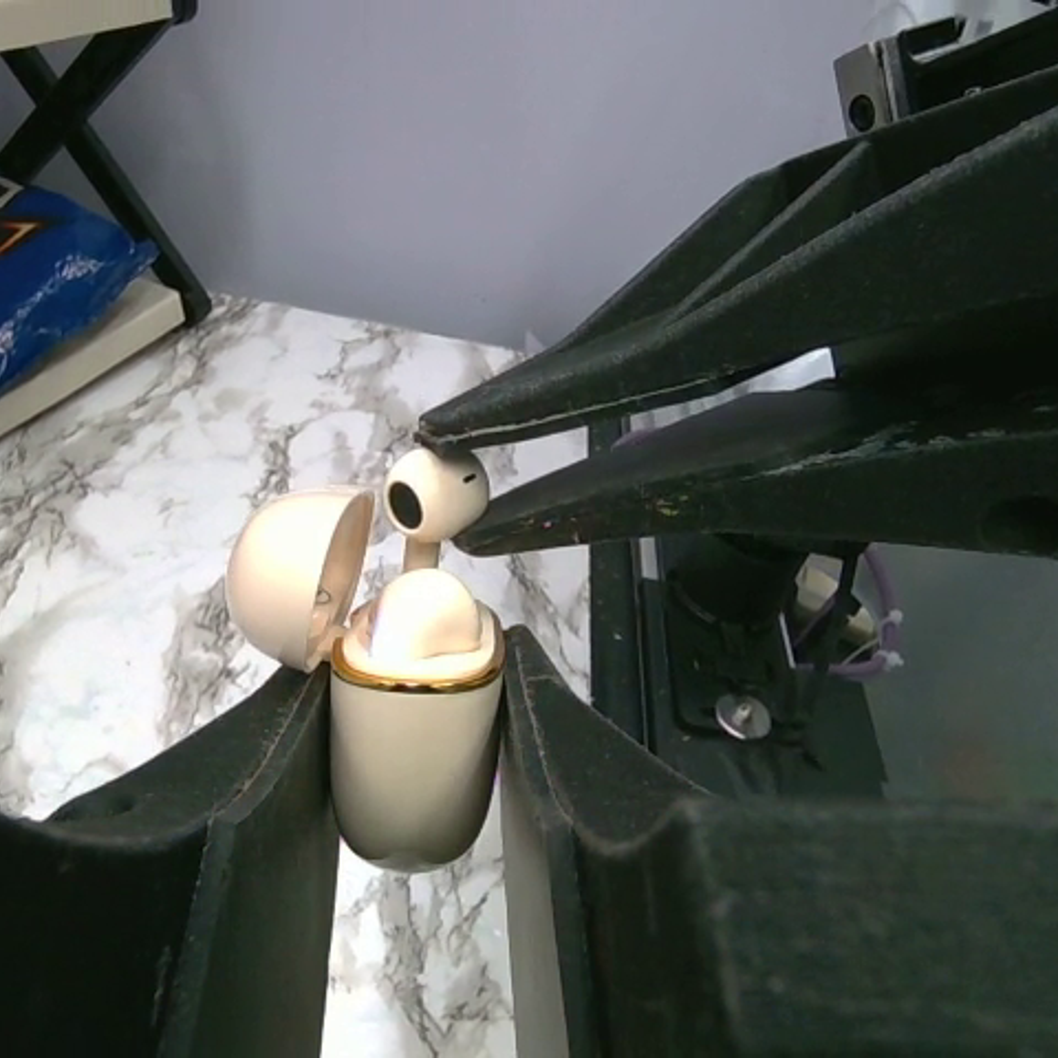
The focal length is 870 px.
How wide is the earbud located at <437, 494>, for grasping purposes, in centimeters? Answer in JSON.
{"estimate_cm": 1.6}
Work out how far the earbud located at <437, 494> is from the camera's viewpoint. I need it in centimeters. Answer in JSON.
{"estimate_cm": 13.2}
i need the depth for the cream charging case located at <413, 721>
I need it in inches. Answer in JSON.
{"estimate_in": 4.0}
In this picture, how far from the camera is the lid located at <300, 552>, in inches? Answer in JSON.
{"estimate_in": 4.1}
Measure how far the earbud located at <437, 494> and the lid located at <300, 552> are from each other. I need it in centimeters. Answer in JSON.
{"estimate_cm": 3.3}
